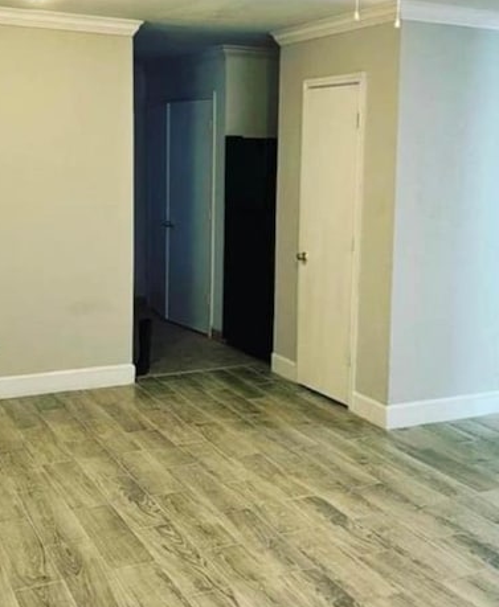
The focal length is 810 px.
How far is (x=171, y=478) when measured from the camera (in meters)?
4.01

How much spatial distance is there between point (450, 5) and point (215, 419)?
8.93ft

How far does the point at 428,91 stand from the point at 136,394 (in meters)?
2.65

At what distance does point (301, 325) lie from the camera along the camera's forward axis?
18.2ft

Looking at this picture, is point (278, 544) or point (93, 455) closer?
point (278, 544)

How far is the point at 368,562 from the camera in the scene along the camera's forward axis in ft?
10.6

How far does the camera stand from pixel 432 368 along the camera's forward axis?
4.86 meters

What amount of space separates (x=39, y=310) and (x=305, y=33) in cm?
248

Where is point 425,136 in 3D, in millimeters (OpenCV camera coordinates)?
(1004, -952, 4571)

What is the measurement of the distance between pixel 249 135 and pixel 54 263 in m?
2.18

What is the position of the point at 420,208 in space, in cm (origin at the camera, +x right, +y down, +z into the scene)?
(98, -55, 464)

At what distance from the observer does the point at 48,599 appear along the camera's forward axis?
2.93m

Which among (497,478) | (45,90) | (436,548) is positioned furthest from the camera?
(45,90)

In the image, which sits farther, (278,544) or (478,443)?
(478,443)

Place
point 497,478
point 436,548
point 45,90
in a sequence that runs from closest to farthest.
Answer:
point 436,548, point 497,478, point 45,90

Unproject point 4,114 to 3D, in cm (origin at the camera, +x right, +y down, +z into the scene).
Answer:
(-151, -117, 497)

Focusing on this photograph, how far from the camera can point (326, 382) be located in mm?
5325

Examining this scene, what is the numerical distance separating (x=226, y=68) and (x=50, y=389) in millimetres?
2892

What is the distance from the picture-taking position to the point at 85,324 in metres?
5.45

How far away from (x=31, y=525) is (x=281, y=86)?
341cm

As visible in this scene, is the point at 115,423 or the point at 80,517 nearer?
the point at 80,517

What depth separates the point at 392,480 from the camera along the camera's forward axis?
13.2 feet

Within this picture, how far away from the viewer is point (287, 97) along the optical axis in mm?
5496
